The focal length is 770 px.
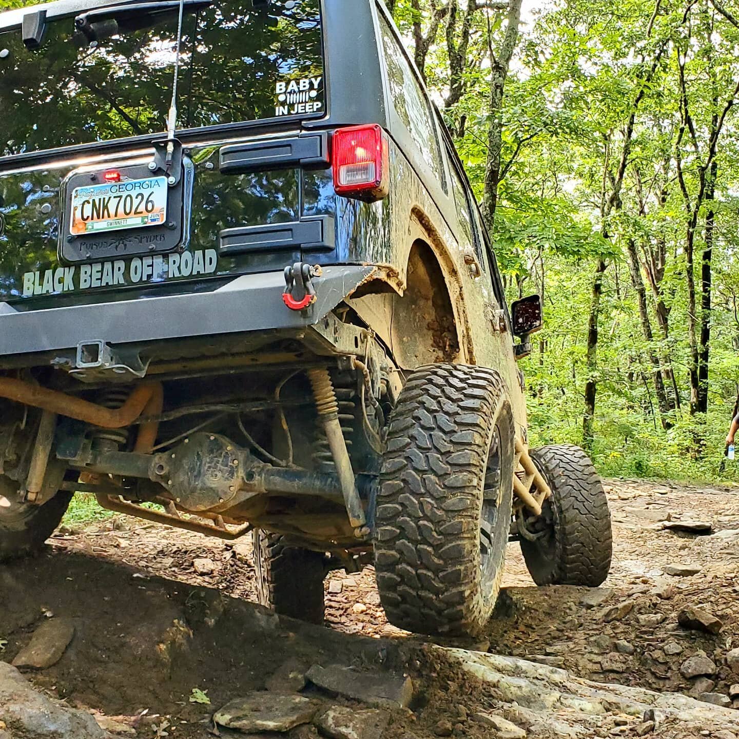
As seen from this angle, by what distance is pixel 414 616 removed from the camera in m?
2.67

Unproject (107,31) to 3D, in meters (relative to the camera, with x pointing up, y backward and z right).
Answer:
(1.23, -2.80, -0.96)

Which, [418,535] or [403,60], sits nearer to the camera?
[418,535]

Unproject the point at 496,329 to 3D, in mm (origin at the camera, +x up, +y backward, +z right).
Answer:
(249, -4746, 783)

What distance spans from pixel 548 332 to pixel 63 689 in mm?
21909

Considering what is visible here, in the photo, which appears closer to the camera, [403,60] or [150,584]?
[403,60]

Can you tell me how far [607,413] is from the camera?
18.4 metres

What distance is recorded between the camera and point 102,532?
577 centimetres

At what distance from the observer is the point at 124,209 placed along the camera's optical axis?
246 centimetres

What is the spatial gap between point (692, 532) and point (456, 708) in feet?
18.5

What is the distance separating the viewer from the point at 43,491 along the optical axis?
3.15 meters

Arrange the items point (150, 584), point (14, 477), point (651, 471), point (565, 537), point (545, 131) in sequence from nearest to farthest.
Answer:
point (14, 477) → point (150, 584) → point (565, 537) → point (545, 131) → point (651, 471)

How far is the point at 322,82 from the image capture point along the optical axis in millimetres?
2498

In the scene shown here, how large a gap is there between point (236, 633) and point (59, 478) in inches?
43.2

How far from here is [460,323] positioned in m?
3.55

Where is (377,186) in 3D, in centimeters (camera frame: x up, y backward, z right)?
(56, -233, 3)

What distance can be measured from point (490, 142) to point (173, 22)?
7920 mm

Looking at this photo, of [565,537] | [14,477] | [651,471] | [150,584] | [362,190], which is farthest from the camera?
[651,471]

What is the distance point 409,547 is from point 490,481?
964 mm

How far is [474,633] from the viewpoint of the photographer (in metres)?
2.86

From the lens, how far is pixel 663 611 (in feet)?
14.2

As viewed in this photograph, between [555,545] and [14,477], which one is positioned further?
[555,545]

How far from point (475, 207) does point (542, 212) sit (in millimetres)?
6896
